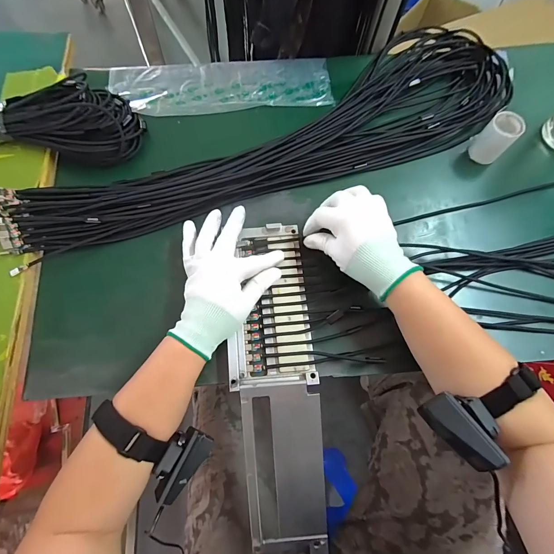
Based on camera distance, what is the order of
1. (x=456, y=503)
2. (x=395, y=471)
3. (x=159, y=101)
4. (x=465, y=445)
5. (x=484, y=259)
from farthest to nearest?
(x=159, y=101) > (x=484, y=259) > (x=395, y=471) > (x=456, y=503) > (x=465, y=445)

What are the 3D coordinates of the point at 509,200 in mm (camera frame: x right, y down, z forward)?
(323, -104, 464)

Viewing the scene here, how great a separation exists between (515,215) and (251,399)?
1.420 feet

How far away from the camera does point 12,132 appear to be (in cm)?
40.7

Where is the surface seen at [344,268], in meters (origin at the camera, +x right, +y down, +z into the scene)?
(0.075, -0.008, 0.357)

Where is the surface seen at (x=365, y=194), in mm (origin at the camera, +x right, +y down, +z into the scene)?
(103, -96, 382)

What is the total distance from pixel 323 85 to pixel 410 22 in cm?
128.9

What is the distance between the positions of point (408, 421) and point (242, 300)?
0.249m

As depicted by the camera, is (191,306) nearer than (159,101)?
Yes

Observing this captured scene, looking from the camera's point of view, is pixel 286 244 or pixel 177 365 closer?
pixel 177 365

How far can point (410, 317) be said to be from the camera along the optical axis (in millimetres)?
325

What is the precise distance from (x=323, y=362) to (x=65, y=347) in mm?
304

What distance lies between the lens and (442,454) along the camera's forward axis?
341 millimetres

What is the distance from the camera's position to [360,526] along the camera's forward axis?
39.7 centimetres

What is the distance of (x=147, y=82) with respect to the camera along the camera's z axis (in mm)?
489

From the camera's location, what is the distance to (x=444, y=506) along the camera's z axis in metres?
0.328

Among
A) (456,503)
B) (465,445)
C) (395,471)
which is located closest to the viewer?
(465,445)

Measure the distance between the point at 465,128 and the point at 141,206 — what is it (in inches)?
18.49

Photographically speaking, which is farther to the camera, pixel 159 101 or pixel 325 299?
pixel 159 101

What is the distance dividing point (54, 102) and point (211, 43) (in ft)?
2.548

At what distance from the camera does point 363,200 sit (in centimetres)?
37.5

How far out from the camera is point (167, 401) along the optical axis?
28.2 centimetres

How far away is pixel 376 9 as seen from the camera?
48.8 cm
